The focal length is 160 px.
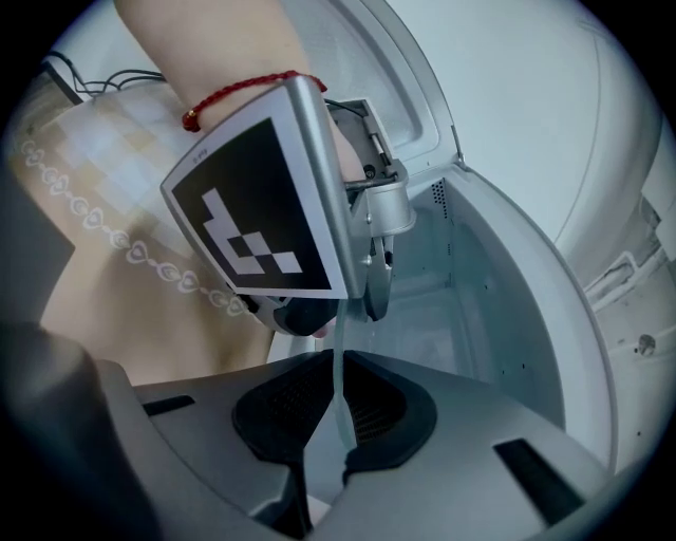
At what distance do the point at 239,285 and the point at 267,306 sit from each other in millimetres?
32

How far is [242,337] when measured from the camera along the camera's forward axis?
0.440ft

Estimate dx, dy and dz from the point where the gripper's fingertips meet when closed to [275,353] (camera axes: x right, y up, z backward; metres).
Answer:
(-0.054, -0.024, -0.030)

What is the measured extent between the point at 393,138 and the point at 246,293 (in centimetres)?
20.5

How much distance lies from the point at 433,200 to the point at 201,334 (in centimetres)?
28.4

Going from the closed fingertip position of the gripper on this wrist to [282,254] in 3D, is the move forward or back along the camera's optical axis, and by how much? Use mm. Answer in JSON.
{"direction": "back", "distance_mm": 52}

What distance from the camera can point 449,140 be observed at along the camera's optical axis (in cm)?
12.2

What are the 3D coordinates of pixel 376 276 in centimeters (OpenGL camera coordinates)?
(3.1, -0.3, -13.2)

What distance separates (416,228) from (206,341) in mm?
284

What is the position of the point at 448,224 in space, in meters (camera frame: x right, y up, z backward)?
(0.156, 0.069, -0.197)

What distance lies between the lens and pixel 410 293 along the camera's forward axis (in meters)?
0.353

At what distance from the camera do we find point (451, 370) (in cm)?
23.1

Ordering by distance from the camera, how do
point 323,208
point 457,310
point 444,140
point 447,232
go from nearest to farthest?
point 323,208, point 444,140, point 447,232, point 457,310

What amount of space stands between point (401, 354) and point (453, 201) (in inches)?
11.61

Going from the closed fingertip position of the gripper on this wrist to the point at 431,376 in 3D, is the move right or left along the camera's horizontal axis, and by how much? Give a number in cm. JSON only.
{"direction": "right", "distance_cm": 4.2}

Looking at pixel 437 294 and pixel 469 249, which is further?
pixel 437 294

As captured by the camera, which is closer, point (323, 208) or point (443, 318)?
point (323, 208)

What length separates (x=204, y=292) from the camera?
4.57 inches

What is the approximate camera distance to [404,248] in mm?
266

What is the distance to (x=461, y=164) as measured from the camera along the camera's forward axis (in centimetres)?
13.6

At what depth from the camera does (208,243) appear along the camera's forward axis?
5.8cm

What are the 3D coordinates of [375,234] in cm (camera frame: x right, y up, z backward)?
(2.3, 2.5, -9.9)

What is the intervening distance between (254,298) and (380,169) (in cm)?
13.3

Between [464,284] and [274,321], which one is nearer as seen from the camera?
[274,321]

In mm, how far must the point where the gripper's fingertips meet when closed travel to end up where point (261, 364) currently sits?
87

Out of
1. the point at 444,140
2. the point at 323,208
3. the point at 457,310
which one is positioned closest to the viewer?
the point at 323,208

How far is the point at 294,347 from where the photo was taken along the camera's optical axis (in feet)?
0.450
